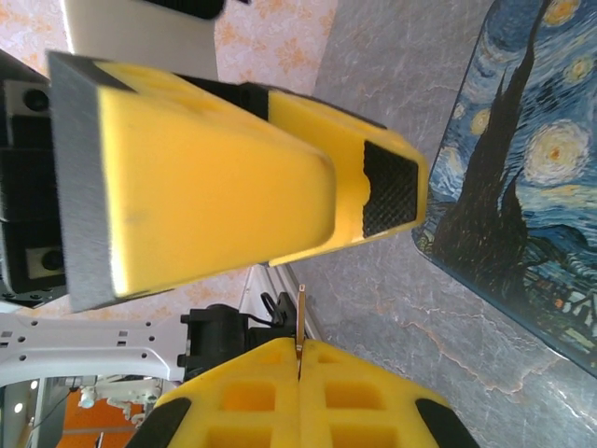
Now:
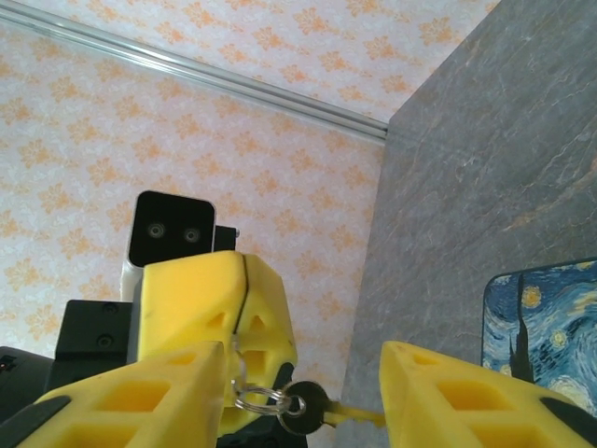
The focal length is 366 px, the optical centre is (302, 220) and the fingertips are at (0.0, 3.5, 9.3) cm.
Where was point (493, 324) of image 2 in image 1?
[487, 56]
